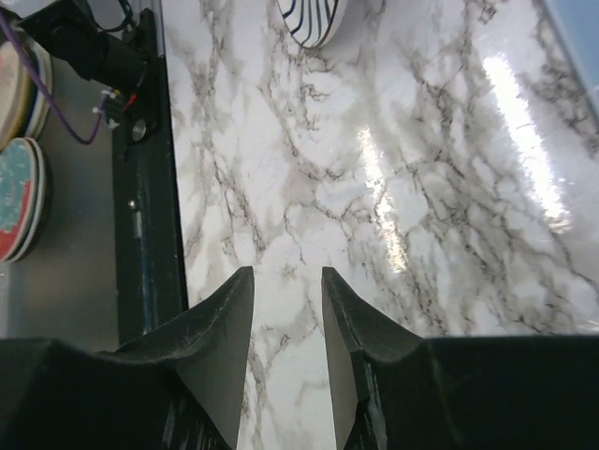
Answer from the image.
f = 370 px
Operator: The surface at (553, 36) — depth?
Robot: I'd say 237 millimeters.
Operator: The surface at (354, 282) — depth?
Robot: I'd say 297 millimeters.
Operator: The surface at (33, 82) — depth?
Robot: I'd say 652 millimeters.
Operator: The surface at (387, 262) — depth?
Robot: I'd say 283 millimeters.
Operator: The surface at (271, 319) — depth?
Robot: I'd say 339 millimeters.
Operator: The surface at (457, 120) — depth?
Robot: I'd say 266 millimeters.
